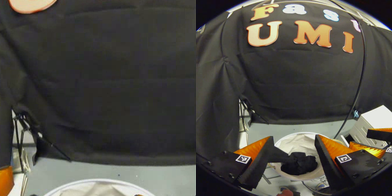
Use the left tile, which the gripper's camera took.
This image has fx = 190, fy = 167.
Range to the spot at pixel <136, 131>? Roughly 1085 mm from the viewpoint.
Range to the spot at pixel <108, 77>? Roughly 926 mm from the viewpoint.
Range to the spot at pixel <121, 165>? Roughly 1445 mm from the viewpoint.
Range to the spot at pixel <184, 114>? Roughly 977 mm from the viewpoint.
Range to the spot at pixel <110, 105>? Roughly 1012 mm from the viewpoint.
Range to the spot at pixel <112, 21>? Roughly 773 mm from the viewpoint.
